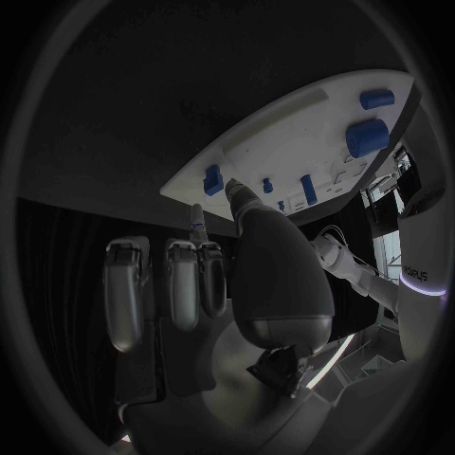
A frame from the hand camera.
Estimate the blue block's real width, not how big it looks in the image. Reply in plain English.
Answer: The blue block has a width of 2.4 centimetres.
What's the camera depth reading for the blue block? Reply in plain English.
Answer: The blue block has a depth from the camera of 14.0 centimetres.
